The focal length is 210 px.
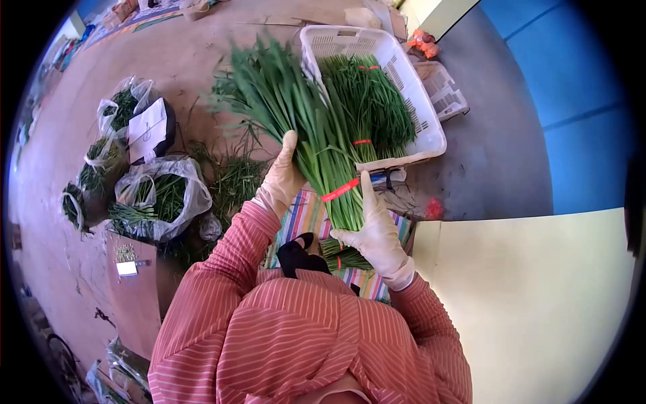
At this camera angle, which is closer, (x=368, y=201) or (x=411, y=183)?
(x=368, y=201)

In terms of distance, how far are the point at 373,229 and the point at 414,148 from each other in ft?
2.152

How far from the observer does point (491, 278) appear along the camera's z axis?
612 millimetres

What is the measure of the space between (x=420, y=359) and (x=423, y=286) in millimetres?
141

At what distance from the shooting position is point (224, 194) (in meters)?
1.152

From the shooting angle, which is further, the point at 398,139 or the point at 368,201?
the point at 398,139

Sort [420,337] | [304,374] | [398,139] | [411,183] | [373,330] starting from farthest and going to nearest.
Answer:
[411,183], [398,139], [420,337], [373,330], [304,374]

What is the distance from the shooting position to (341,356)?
0.536 feet

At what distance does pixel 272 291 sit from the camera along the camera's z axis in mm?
228

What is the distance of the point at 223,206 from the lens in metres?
1.147

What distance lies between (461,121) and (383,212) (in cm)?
202.9

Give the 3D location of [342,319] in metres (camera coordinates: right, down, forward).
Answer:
(0.021, 0.137, 0.219)

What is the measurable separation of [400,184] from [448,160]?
0.684 metres

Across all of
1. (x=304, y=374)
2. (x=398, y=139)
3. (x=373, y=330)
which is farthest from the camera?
(x=398, y=139)

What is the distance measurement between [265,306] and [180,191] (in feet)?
3.300

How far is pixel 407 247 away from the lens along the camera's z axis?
1395 mm

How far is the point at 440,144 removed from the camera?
2.302 feet

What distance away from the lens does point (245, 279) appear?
30.5cm

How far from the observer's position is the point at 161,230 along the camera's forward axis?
0.803m

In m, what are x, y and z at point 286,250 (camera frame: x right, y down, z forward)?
(-0.214, 0.249, 1.091)

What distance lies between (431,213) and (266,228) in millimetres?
1404

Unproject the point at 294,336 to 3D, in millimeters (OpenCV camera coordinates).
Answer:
(-31, 131, 174)

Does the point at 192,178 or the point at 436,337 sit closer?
the point at 436,337
